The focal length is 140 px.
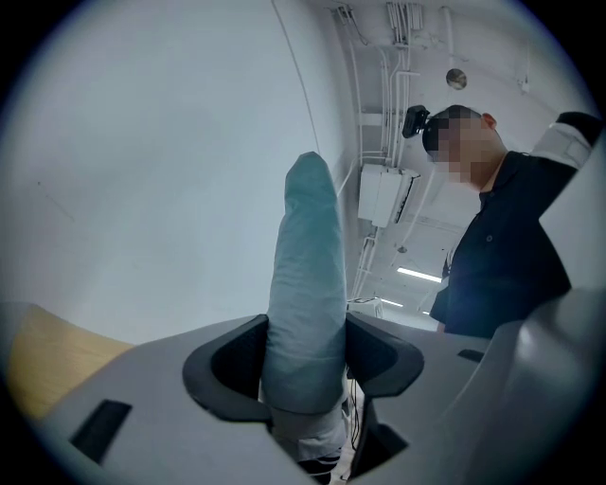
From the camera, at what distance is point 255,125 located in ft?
1.538

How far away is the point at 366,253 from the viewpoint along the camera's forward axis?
281.4 centimetres

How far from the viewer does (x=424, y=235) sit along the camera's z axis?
262.7cm

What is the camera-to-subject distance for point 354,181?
2103 mm

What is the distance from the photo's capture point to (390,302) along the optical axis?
598.4 centimetres

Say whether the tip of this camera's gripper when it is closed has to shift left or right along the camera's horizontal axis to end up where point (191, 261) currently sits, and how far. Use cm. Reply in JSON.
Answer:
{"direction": "left", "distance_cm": 37.4}

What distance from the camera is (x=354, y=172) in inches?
76.64

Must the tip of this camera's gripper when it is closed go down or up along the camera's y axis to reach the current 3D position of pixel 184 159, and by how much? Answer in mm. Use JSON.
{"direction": "up", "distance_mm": 294}

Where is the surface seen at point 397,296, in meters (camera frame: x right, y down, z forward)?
(4.375, 2.500, 5.723)

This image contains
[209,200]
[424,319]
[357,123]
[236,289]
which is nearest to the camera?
[209,200]

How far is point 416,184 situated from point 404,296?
19.422ft

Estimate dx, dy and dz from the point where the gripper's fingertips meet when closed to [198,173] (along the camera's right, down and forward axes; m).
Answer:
(-0.328, -0.266, 0.246)

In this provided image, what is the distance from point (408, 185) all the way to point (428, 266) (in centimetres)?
323.2

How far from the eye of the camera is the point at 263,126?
1.656 feet

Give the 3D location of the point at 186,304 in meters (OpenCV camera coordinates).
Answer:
(-0.407, 0.214, 0.395)

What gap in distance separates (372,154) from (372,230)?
148.3 cm

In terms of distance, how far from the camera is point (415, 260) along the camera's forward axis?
132.72 inches

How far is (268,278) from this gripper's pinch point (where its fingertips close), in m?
0.741

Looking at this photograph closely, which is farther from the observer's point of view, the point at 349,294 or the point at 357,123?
the point at 349,294

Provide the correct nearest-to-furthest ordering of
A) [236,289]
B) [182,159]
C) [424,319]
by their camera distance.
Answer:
[182,159], [236,289], [424,319]

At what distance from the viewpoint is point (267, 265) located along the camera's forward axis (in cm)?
76.8

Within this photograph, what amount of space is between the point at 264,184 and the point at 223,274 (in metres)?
0.427

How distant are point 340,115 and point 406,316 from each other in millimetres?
7972

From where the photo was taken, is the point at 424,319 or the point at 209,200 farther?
the point at 424,319

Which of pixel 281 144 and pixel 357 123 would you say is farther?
pixel 357 123

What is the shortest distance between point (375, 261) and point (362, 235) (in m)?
1.785

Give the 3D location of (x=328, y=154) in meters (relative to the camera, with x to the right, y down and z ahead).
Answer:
(0.217, -0.762, 1.109)
